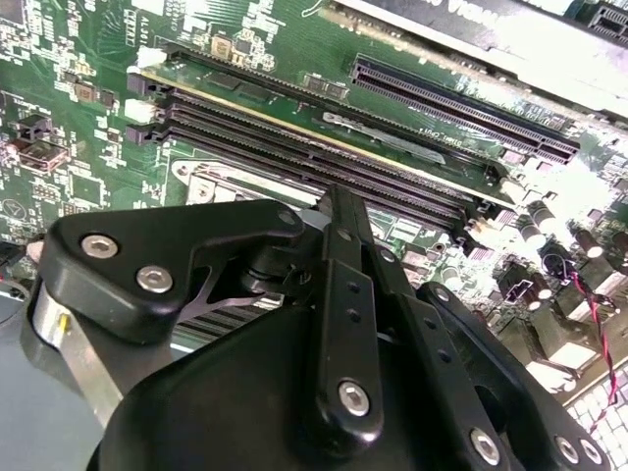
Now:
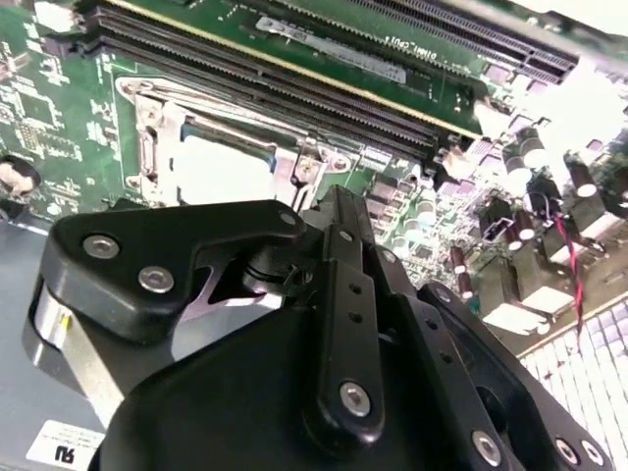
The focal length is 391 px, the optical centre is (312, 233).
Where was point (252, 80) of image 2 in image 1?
[300, 163]
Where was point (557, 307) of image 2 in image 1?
[581, 362]
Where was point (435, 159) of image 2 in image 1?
[465, 228]
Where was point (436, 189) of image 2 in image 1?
[466, 255]
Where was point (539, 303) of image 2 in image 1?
[563, 359]
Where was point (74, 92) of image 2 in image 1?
[128, 174]
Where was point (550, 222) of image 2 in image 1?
[568, 280]
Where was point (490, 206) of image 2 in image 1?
[508, 270]
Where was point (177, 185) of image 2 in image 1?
hidden
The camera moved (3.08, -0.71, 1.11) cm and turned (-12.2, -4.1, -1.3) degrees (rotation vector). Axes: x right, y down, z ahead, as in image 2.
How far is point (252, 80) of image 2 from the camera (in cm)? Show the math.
In image 1: (300, 163)
Lens distortion: small
Corrected for the turn = (300, 163) rotated by (12.2, 4.1, 1.3) degrees = (331, 72)
Shift in x = 331 - 252 = 79 px
Pixels from centre = 331 - 312 = 19 px
Depth = (focal length × move right - pixels from centre × move ahead) / shift = (391 × 3.08 - 19 × 1.11) / 79 = (1204.28 - 21.09) / 79 = 1183.19 / 79 = 15.0 cm
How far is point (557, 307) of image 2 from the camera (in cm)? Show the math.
In image 1: (581, 362)
Lens distortion: small
Corrected for the turn = (581, 362) rotated by (12.2, 4.1, 1.3) degrees = (608, 285)
Shift in x = 608 - 557 = 51 px
Pixels from centre = 608 - 312 = 296 px
Depth = (focal length × move right - pixels from centre × move ahead) / shift = (391 × 3.08 - 296 × 1.11) / 51 = (1204.28 - 328.56) / 51 = 875.72 / 51 = 17.2 cm
